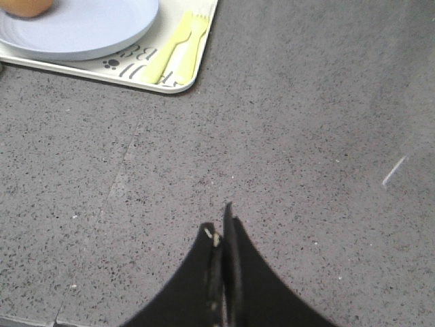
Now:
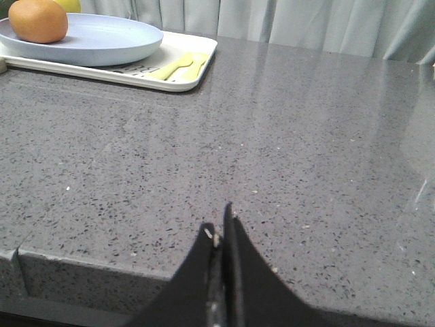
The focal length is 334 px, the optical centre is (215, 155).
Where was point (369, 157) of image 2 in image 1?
[349, 183]
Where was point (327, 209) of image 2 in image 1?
[298, 259]
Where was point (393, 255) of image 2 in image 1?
[340, 310]
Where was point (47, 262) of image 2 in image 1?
out of view
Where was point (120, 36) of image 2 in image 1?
out of view
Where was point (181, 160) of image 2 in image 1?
[177, 204]
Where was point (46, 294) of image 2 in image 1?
out of view
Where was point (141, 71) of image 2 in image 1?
[137, 57]
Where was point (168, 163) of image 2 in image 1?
[166, 209]
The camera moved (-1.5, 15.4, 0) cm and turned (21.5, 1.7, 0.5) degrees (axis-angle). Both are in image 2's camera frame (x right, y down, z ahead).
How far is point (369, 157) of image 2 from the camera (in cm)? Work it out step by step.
Match in image 1: (349, 183)
Lens distortion: small
Corrected for the turn = (349, 183) rotated by (-21.5, -1.7, -0.5) degrees = (352, 317)
Shift in y = 317 - 157 = 160 px
Pixels from centre = 317 - 155 = 162 px
Depth = (focal length * move down - pixels from centre * move ahead) / shift = (334 * 15.4 - 162 * 0) / 160 = (5143.6 - 0) / 160 = 5143.6 / 160 = 32.1 cm
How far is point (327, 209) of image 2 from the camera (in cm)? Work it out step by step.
Match in image 1: (298, 259)
Lens distortion: small
Corrected for the turn = (298, 259) rotated by (-21.5, -1.7, -0.5) degrees = (306, 421)
Shift in y = 421 - 209 = 212 px
Pixels from centre = 421 - 155 = 266 px
Depth = (focal length * move down - pixels from centre * move ahead) / shift = (334 * 15.4 - 266 * 0) / 212 = (5143.6 - 0) / 212 = 5143.6 / 212 = 24.3 cm
